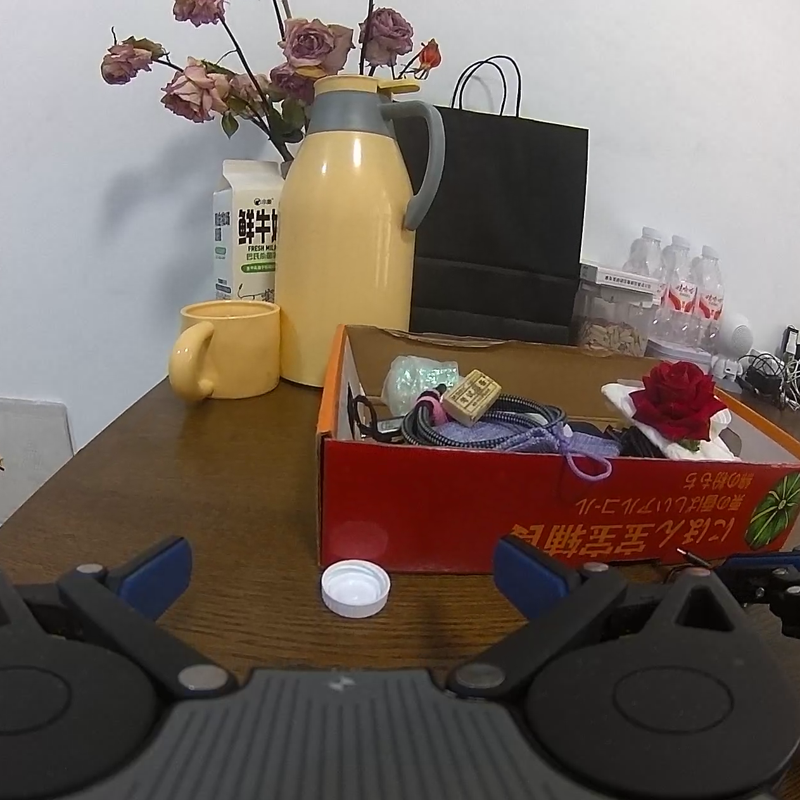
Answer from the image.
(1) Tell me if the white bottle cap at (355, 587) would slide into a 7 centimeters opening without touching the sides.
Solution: yep
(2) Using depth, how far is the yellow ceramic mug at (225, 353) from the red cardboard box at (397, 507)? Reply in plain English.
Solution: Best guess: 26.1 centimeters.
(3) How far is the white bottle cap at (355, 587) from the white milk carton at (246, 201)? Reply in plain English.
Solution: Estimated: 42.9 centimeters.
